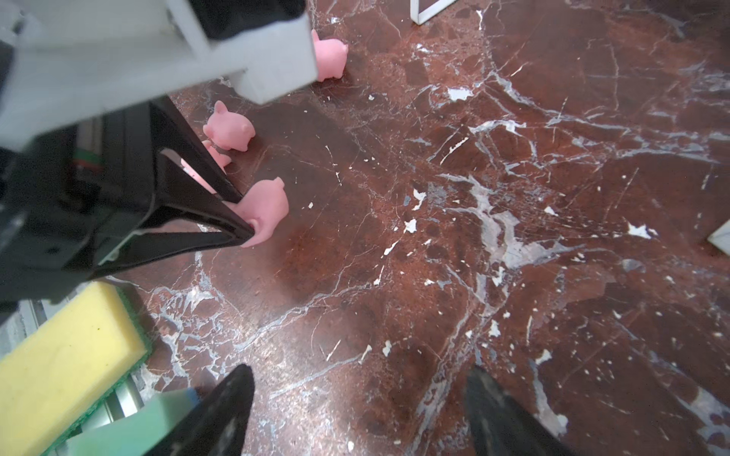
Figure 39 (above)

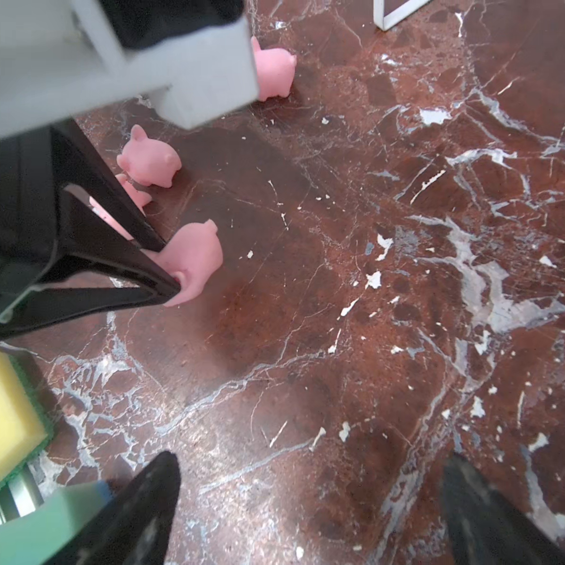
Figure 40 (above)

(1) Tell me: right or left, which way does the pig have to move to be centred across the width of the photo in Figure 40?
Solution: right
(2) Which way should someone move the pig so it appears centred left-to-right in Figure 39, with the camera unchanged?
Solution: right
